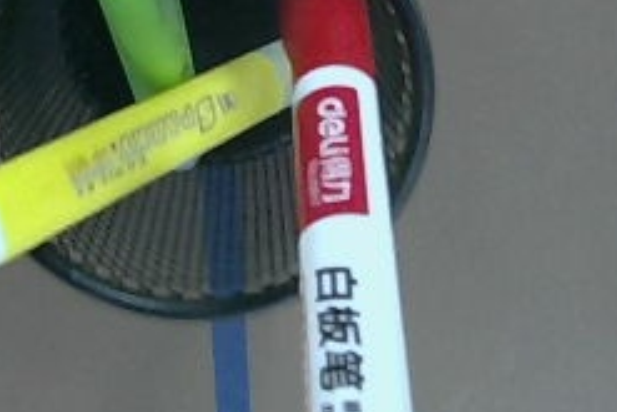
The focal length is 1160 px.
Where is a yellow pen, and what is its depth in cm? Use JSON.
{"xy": [21, 203], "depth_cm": 20.5}
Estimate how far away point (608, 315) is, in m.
0.340
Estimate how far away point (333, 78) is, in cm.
20.3
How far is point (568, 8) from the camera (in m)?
0.314
